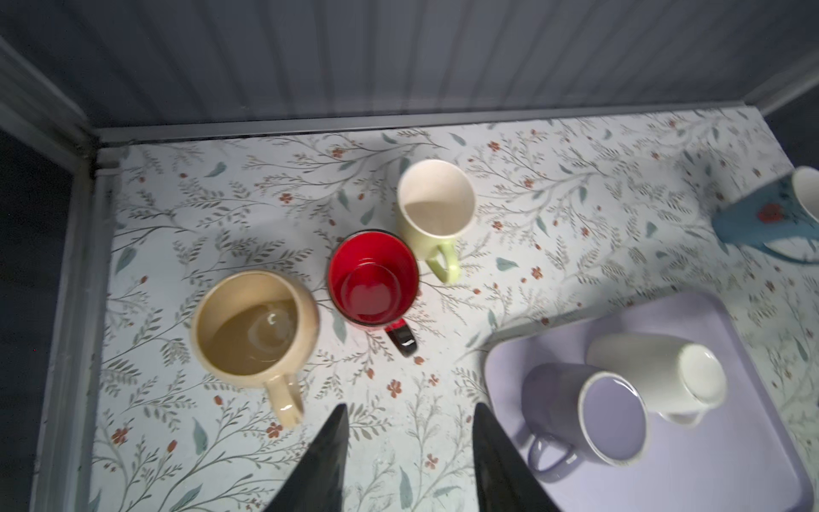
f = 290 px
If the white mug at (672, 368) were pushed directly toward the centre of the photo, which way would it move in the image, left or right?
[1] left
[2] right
1
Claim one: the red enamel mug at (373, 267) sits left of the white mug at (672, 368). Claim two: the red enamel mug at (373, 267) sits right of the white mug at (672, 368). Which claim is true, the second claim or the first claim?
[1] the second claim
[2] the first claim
2
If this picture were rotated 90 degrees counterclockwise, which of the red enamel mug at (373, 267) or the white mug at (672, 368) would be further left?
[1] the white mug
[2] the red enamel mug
2
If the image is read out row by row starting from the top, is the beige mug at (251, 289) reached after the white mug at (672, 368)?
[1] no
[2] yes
1
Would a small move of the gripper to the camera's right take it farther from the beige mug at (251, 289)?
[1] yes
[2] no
1
